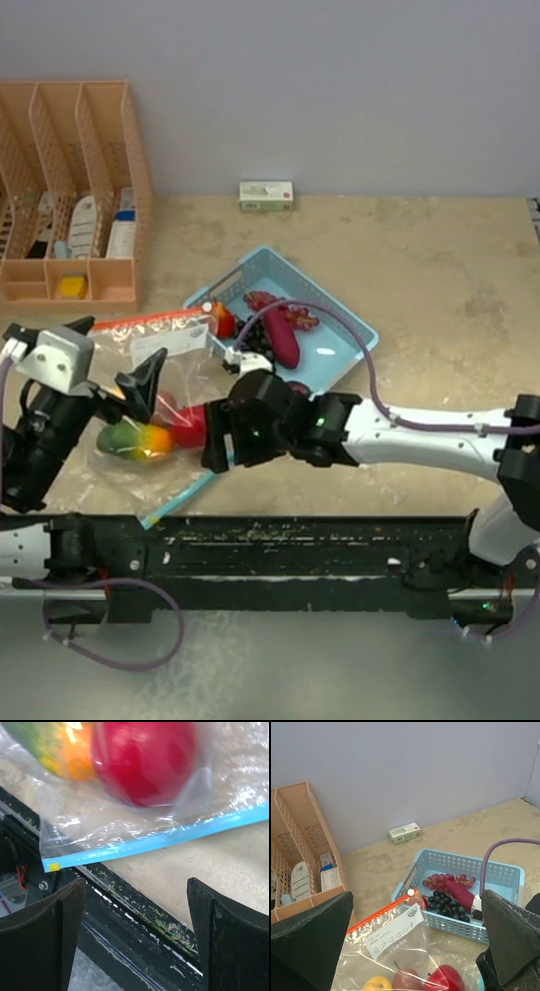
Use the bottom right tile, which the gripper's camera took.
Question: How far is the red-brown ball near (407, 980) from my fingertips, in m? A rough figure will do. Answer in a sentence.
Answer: From the end effector fingertips to the red-brown ball near (407, 980) it is 0.34 m.

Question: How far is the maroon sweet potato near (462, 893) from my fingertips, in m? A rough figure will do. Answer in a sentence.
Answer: From the end effector fingertips to the maroon sweet potato near (462, 893) it is 0.43 m.

